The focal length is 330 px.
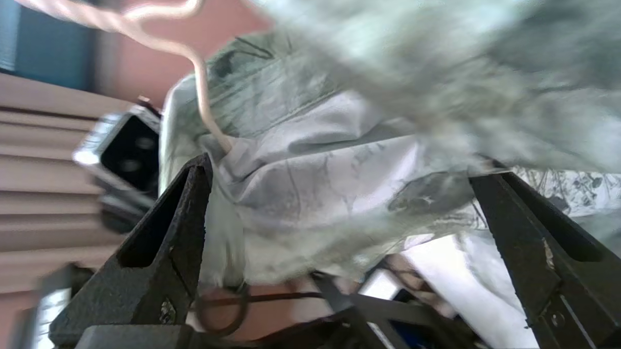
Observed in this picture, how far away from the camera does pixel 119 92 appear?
1328 millimetres

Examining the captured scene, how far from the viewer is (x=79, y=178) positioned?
1229 millimetres

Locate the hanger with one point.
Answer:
(194, 58)

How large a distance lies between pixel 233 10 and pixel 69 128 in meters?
0.755

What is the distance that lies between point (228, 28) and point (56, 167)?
837 millimetres

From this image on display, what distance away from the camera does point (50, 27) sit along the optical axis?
116.9cm

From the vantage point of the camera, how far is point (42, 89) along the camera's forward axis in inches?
42.89

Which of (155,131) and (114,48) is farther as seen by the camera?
(114,48)

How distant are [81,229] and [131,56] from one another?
719mm

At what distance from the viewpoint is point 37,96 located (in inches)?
42.90

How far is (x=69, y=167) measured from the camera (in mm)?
1204

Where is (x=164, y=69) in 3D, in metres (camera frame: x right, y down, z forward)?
(-0.598, -0.429, 1.354)

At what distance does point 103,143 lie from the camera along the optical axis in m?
0.200

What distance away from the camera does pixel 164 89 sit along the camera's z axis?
1384 mm

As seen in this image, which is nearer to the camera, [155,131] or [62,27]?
[155,131]

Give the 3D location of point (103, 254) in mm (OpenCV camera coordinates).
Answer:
(-872, 338, 1388)

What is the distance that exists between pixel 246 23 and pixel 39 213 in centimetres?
109.6
